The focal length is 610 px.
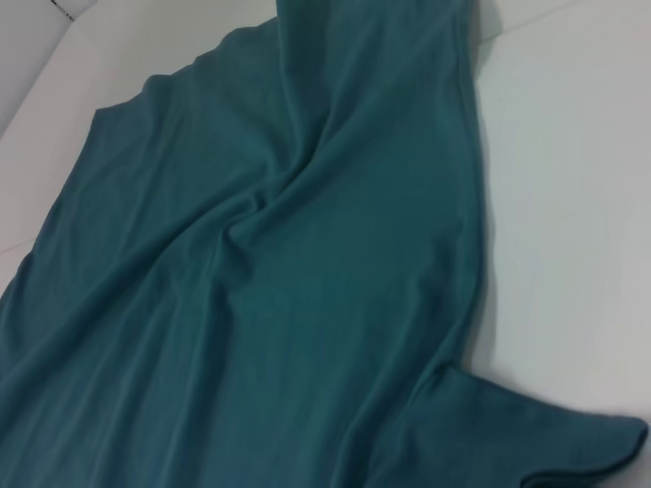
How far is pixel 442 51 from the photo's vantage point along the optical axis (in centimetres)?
38.8

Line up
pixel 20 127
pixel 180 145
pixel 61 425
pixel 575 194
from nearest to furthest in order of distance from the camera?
pixel 575 194, pixel 61 425, pixel 180 145, pixel 20 127

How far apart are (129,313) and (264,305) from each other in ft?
0.442

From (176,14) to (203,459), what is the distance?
0.644 metres

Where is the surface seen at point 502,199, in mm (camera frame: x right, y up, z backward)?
(84, 24, -304)

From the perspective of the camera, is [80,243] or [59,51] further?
[59,51]

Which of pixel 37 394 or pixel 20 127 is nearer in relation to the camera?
pixel 37 394

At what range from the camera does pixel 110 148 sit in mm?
655

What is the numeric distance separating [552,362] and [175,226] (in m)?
0.305

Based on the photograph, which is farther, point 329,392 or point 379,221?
point 379,221

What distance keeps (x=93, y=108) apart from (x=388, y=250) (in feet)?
1.969

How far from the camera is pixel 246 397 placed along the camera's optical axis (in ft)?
1.063

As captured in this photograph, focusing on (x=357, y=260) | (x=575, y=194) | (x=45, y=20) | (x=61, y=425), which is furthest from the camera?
(x=45, y=20)

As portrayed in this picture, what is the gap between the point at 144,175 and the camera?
565 mm

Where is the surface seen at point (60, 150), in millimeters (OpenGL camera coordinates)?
(-336, 120, -771)

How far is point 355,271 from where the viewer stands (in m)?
0.330

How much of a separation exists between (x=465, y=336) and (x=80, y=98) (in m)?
0.751

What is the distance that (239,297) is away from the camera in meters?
0.374

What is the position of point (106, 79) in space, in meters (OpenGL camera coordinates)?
(-0.299, 0.223, -0.825)

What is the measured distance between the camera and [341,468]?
0.263 meters

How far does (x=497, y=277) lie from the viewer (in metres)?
0.282

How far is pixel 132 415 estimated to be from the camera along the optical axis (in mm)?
374

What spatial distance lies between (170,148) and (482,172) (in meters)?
0.335
